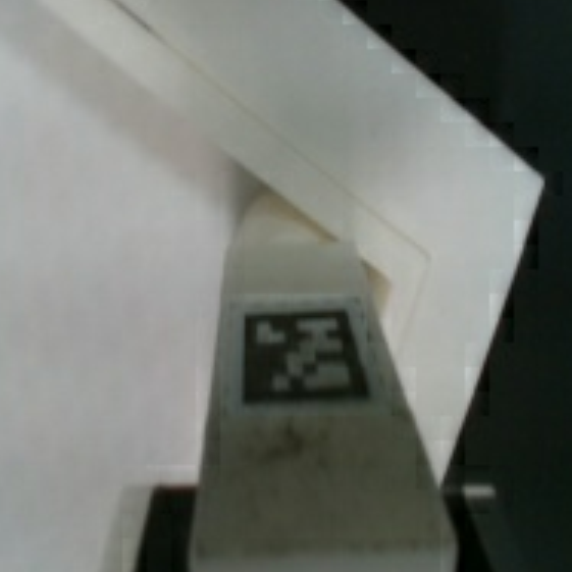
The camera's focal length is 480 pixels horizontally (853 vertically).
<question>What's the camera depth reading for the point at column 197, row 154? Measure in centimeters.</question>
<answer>13.8</answer>
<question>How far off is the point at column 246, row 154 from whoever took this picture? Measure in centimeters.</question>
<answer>11.1</answer>
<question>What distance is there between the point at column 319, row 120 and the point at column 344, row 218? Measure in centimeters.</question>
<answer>1.5</answer>
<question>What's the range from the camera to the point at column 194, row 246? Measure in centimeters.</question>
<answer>14.3</answer>
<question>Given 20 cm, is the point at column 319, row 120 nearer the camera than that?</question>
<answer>Yes.</answer>
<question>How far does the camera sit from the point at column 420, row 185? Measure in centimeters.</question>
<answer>11.4</answer>
